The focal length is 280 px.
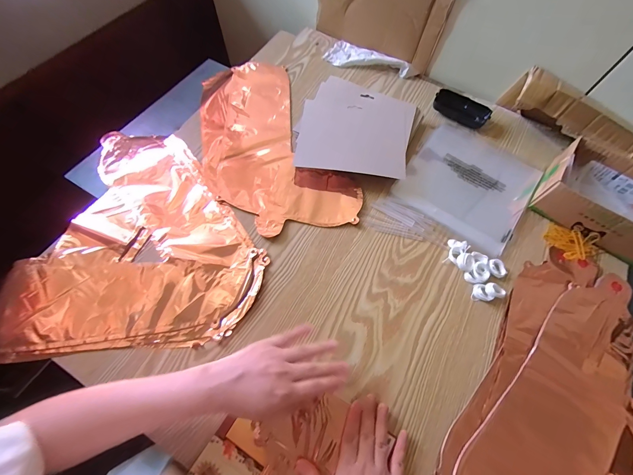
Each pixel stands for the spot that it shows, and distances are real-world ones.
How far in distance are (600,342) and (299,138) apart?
21.58 inches

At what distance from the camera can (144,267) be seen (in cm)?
43.0

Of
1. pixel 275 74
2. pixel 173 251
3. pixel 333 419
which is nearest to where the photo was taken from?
pixel 333 419

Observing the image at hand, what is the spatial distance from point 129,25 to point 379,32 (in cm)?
64.7

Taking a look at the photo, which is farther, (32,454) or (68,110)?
(68,110)

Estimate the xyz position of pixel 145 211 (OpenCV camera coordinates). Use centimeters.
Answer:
(-28.1, -4.2, 46.6)

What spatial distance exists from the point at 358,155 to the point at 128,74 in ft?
2.390

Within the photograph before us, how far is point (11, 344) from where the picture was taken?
380 millimetres

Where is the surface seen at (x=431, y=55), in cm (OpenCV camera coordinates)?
(24.5, -38.9, 60.6)

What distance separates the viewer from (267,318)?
406mm

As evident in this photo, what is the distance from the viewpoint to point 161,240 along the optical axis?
0.450 meters

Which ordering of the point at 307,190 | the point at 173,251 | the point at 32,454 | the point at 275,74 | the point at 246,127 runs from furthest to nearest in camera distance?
the point at 275,74
the point at 246,127
the point at 307,190
the point at 173,251
the point at 32,454

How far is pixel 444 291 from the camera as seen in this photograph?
431 mm

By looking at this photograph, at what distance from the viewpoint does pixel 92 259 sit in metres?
0.430

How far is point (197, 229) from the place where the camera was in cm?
46.0

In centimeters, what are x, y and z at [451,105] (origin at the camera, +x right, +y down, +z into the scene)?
(27.5, -26.9, 57.9)

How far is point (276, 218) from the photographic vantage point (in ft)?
1.536

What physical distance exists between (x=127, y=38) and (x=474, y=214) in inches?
37.32

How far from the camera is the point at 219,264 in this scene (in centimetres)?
42.8

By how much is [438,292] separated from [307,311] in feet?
0.658

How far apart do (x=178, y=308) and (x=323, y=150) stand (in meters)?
0.352

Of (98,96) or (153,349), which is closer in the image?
(153,349)
